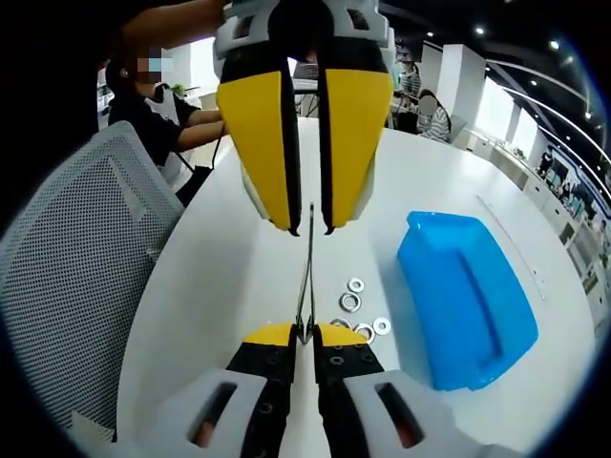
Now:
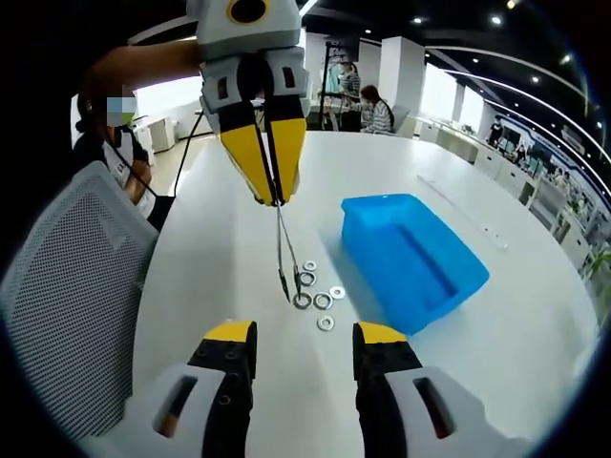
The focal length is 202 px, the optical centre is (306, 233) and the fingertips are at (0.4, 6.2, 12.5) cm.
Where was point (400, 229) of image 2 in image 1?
[461, 259]
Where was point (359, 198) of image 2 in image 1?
[427, 213]
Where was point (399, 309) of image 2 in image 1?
[446, 362]
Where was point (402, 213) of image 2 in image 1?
[466, 239]
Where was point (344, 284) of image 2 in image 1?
[391, 317]
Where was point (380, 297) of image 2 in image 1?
[428, 342]
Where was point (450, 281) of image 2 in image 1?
[498, 335]
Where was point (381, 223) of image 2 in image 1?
[444, 248]
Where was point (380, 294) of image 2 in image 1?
[429, 338]
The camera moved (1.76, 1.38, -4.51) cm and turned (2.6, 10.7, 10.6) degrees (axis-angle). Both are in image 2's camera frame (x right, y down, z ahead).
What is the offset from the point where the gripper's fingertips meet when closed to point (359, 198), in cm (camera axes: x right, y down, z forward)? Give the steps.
In image 1: (427, 213)
Lens distortion: too large to triangulate
Estimated depth ≈ 24.3 cm
Right of the camera ≈ 6.6 cm
Down from the camera ≈ -4.3 cm
From the fingertips = (right, down, depth) - fingertips = (6.6, -4.3, 24.3) - (0.4, 6.2, 12.5) = (6.2, -10.5, 11.8) cm
If I closed now, would that point be between the fingertips? no
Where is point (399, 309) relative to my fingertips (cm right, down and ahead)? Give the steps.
In image 1: (446, 362)
Lens distortion: too large to triangulate
Estimated depth ≈ 15.7 cm
Right of the camera ≈ 8.3 cm
Down from the camera ≈ 6.8 cm
From the fingertips = (right, down, depth) - fingertips = (8.3, 6.8, 15.7) - (0.4, 6.2, 12.5) = (7.9, 0.6, 3.2) cm
If I closed now, would that point be between the fingertips? no
